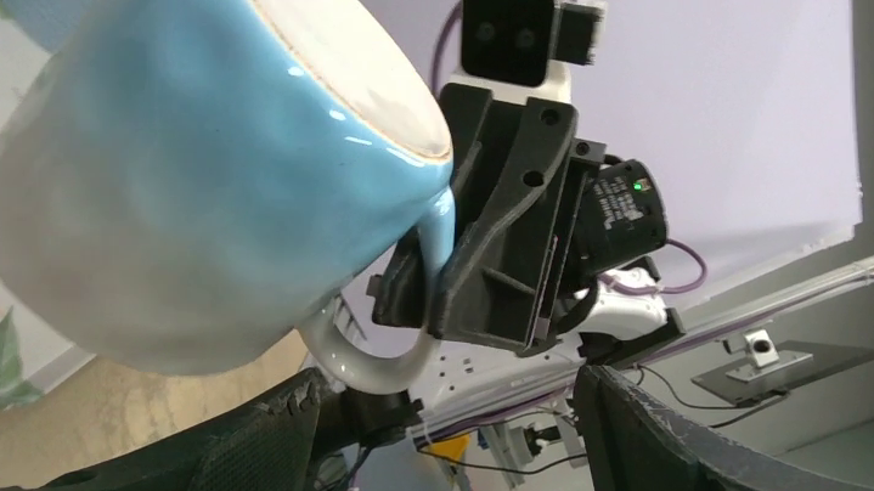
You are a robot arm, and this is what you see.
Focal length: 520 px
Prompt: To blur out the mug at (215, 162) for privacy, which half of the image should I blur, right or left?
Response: left

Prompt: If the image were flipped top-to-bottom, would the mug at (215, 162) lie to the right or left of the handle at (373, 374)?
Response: left

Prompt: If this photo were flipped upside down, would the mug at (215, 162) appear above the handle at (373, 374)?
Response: no

